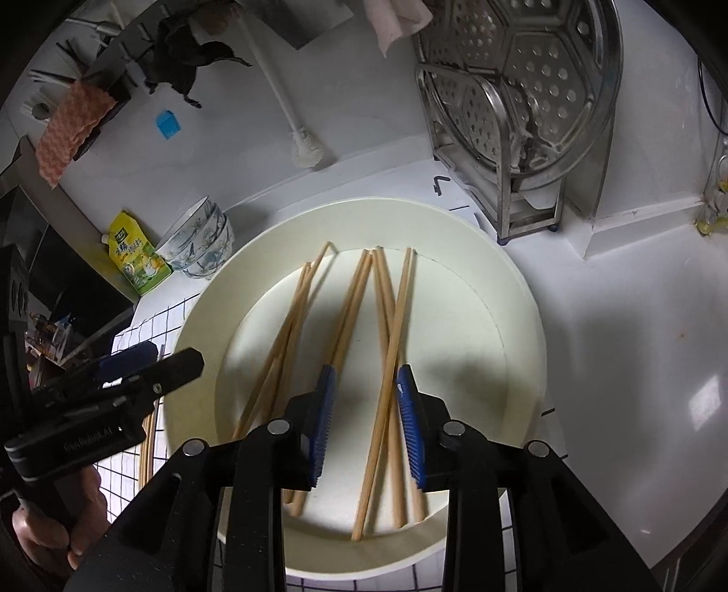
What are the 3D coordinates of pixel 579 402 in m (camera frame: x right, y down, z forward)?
(0.168, 0.072, 0.163)

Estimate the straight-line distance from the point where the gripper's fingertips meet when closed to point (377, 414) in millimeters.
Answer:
69

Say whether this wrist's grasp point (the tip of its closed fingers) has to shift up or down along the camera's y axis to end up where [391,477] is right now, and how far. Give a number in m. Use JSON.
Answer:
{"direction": "down", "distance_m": 0.075}

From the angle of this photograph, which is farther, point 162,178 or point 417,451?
point 162,178

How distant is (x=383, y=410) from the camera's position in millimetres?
187

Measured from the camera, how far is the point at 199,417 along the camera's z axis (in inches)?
8.29

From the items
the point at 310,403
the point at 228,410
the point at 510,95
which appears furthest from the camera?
the point at 228,410

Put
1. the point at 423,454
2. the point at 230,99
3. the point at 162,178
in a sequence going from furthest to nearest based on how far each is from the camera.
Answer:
the point at 162,178, the point at 230,99, the point at 423,454

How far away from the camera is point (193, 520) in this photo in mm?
42

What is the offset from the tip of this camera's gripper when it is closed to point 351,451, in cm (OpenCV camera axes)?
(-1.1, 6.4, 5.2)

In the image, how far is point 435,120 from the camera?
1.089 feet

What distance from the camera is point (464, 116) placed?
23.9 cm

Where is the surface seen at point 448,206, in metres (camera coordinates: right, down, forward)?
(0.104, -0.129, 0.321)

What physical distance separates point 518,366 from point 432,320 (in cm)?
8.1

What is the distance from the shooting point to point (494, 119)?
162mm

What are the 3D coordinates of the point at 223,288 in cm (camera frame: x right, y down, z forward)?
(-14.5, -2.2, 25.9)

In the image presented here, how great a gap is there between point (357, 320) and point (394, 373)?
0.196ft

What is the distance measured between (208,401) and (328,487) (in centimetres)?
14.6

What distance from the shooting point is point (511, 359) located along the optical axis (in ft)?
0.56

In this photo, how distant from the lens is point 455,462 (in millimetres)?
67

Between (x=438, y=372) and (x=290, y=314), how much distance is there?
0.476 ft

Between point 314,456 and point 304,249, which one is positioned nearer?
point 314,456

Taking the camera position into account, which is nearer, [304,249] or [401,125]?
[304,249]

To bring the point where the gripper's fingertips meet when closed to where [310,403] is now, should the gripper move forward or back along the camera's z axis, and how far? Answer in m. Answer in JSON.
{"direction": "back", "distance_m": 0.036}

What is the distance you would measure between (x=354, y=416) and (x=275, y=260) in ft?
0.58

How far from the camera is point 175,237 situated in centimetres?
29.9

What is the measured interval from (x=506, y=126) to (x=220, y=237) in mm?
370
